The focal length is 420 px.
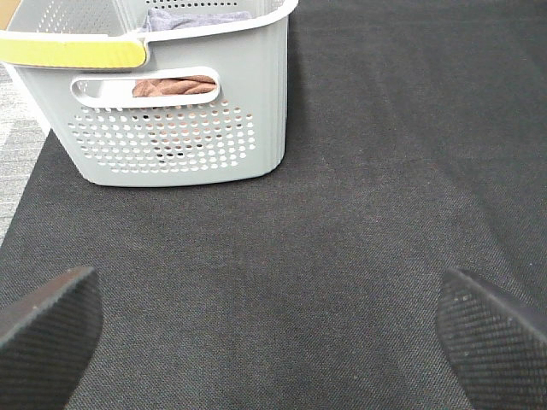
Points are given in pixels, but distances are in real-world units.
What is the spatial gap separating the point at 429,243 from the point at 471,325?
0.31m

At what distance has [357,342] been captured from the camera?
0.34 meters

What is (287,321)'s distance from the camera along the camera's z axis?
35.1 cm

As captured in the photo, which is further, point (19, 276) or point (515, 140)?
point (515, 140)

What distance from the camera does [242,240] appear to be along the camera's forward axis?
0.40 metres

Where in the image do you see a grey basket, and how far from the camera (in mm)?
(179, 137), 387 mm

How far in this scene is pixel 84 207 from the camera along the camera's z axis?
438mm

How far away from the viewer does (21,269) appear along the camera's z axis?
15.62 inches

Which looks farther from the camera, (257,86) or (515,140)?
(515,140)

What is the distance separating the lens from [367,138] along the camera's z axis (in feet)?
1.58

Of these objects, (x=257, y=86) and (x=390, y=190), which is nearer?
(x=257, y=86)

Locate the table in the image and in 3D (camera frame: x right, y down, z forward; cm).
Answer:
(358, 247), at (8.0, 5.7, 39.2)

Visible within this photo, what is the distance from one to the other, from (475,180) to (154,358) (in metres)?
0.35

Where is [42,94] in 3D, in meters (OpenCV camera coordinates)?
(-0.186, -0.075, 0.345)

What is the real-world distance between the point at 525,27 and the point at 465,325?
2.134ft

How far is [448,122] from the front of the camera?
49.3 centimetres

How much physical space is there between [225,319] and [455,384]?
182 millimetres

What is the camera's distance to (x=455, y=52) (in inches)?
22.69

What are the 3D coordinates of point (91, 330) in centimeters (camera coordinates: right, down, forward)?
(-4.4, 3.5, 10.4)
